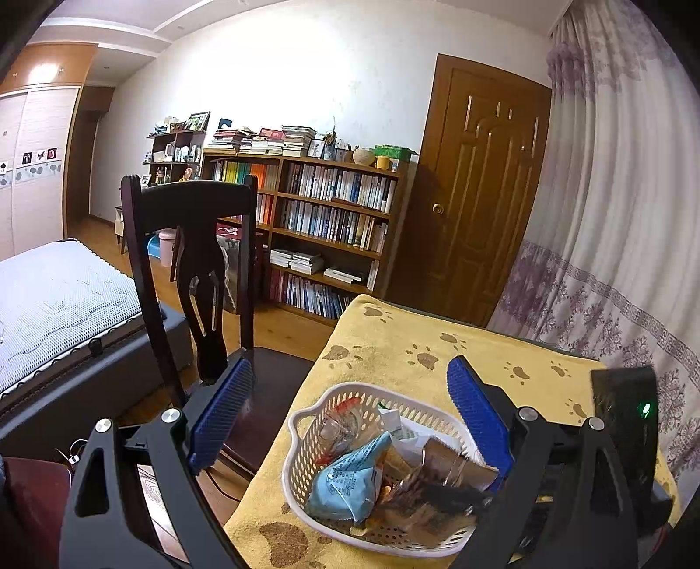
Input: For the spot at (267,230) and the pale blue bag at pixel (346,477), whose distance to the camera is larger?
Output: That's the spot at (267,230).
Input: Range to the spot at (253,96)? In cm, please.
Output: 179 centimetres, roughly.
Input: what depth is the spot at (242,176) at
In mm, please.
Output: That's 1876 millimetres.
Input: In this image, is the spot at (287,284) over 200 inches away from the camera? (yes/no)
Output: No
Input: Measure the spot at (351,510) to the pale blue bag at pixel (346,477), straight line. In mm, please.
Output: I get 31 millimetres.
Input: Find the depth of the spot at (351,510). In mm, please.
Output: Estimated at 132 millimetres.
